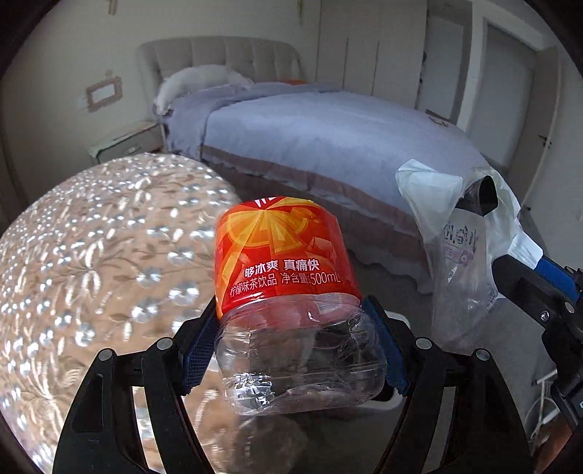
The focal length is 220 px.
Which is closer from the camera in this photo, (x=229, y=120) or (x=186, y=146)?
(x=229, y=120)

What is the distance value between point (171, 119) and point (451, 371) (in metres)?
1.449

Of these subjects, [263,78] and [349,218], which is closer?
[349,218]

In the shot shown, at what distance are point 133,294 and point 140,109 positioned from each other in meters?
1.684

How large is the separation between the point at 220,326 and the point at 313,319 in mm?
41

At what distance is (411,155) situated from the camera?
57.1 cm

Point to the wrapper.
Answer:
(459,255)

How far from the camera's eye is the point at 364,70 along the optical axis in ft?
7.530

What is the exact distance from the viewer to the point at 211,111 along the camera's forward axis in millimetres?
915

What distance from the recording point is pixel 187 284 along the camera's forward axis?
16.6 centimetres

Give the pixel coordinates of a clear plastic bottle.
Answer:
(288, 263)

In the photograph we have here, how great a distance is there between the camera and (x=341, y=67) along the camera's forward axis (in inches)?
95.30

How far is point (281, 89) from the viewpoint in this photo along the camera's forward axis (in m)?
1.387

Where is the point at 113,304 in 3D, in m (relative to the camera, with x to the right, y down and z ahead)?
(-0.154, 0.052, 0.142)

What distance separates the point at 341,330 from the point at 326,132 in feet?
2.407

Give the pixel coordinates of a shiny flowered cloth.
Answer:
(91, 255)

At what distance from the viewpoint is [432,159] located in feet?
1.874

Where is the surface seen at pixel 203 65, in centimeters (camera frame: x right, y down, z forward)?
(-65.3, -130.2, 116.1)

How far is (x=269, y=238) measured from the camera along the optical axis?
9.8cm
